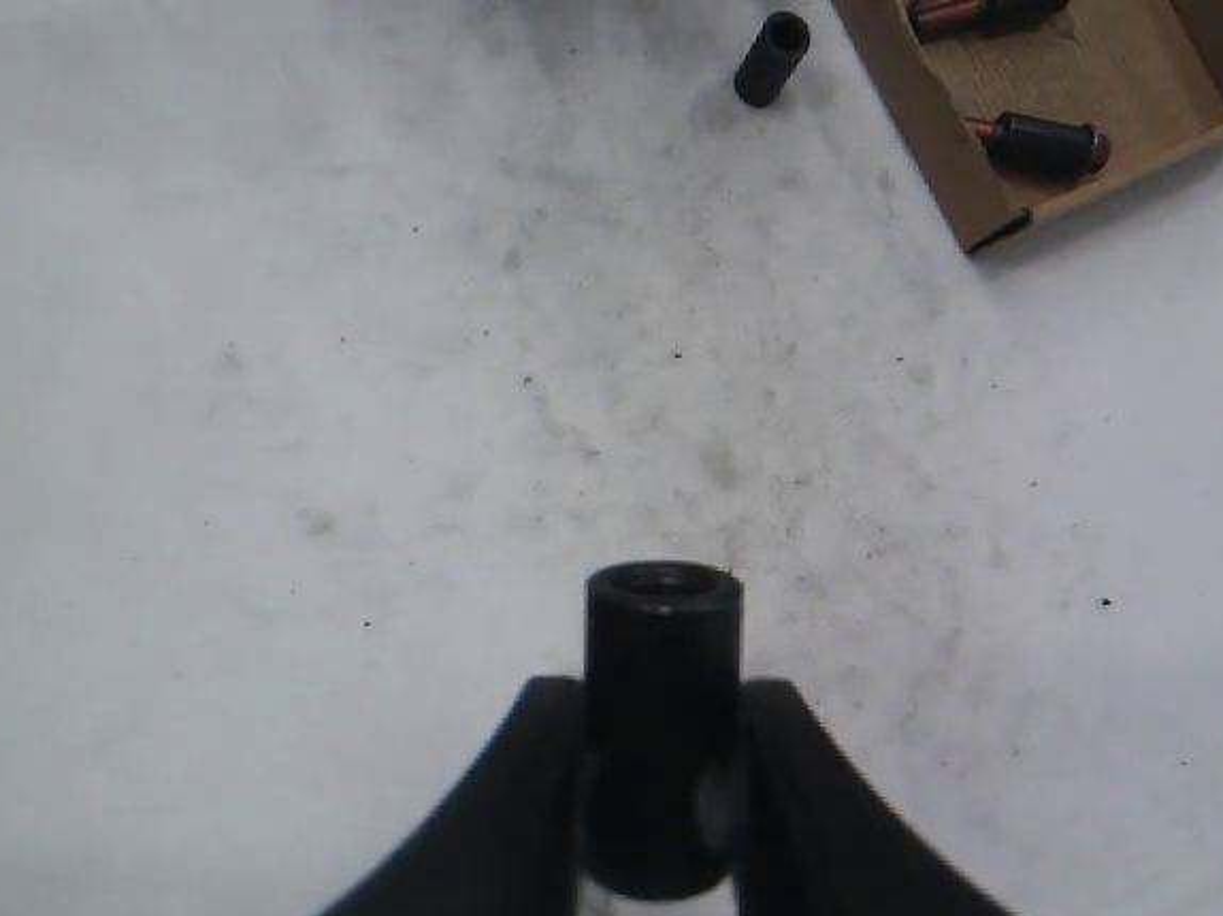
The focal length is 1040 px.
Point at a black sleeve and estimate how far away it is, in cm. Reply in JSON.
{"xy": [661, 682], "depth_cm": 10.9}
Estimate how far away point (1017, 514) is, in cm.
38.8
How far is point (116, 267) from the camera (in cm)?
32.8
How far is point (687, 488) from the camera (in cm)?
36.0
